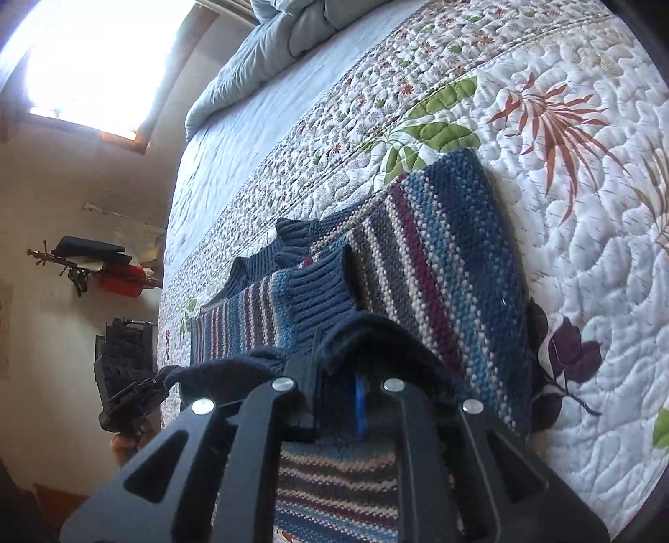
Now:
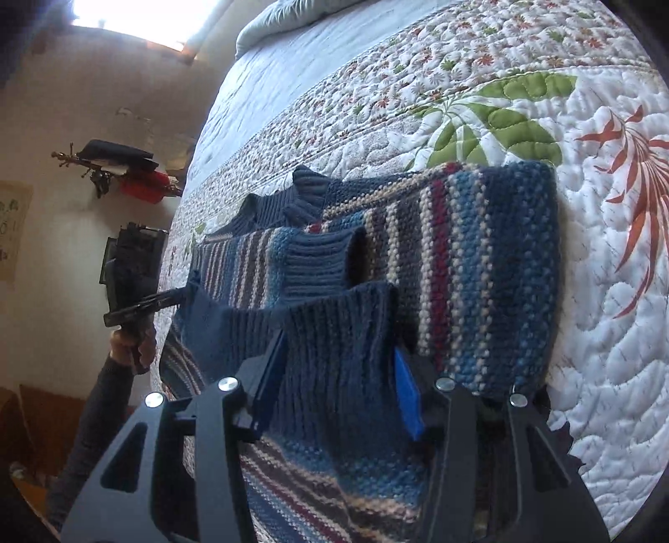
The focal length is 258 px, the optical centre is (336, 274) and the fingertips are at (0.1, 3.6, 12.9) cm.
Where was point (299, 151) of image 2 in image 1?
[273, 209]
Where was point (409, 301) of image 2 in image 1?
[397, 280]
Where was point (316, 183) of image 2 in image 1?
[298, 228]
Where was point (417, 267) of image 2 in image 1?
[396, 251]
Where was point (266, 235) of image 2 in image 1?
[265, 281]
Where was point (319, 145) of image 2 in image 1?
[290, 199]
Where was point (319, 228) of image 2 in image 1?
[311, 260]
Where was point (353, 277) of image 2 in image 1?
[351, 282]
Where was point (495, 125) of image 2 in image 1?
[426, 137]
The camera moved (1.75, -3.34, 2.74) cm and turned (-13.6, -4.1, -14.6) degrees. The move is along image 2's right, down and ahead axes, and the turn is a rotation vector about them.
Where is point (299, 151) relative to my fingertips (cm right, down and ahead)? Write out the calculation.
Same point in image 1: (273, 209)
Lens distortion: too large to triangulate
Depth by eye ≈ 28.6 cm
Right of the camera ≈ -4.5 cm
Down from the camera ≈ -15.0 cm
From the fingertips = (right, down, depth) - fingertips = (-4.5, -15.0, 28.6) - (0.1, 3.6, 12.9) = (-4.6, -18.6, 15.7) cm
Would the fingertips close on that exact spot? no
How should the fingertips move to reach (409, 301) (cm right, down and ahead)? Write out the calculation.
Same point in image 1: (397, 280)
Lens distortion: small
With the camera's turn undone = (397, 280) rotated by (13.6, 4.1, 14.6) degrees = (422, 236)
Parallax in y = 236 - 301 = -65 px
Pixels from centre = 236 - 274 = -38 px
Depth = (focal length * move down - pixels from centre * move ahead) / parallax = (258 * (-3.34) - (-38) * 2.74) / (-65) = (-861.72 - (-104.12)) / (-65) = -757.6 / (-65) = 11.7 cm
Right of the camera ≈ 3.5 cm
Down from the camera ≈ 1.3 cm
From the fingertips = (right, down, depth) - fingertips = (3.5, 1.3, 11.7) - (0.1, 3.6, 12.9) = (3.4, -2.3, -1.2) cm
Would the fingertips close on that exact spot? no
